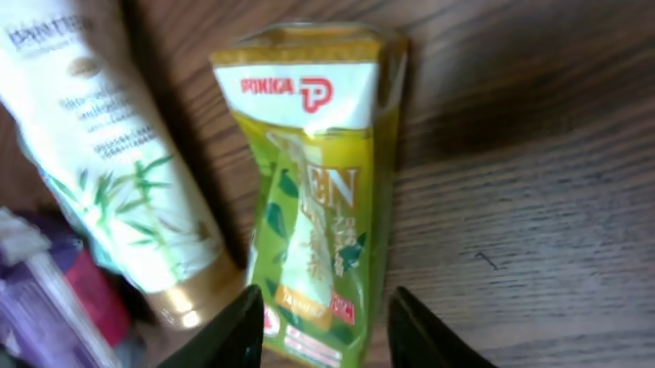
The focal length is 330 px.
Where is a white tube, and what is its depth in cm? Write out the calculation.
Pixel: (114, 174)
Edge pixels: (48, 186), (168, 132)
Size in the image = √((168 - 48)² + (186 - 132)²) = 132 px
True size ≈ 5.8 cm
Distance from the camera = focal length × true size / size in the image = 330 × 5.8 / 132 = 14.5 cm
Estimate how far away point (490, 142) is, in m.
0.113
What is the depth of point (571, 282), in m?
0.118
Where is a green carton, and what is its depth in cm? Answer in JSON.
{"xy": [318, 194], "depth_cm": 10.2}
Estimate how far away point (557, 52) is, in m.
0.096
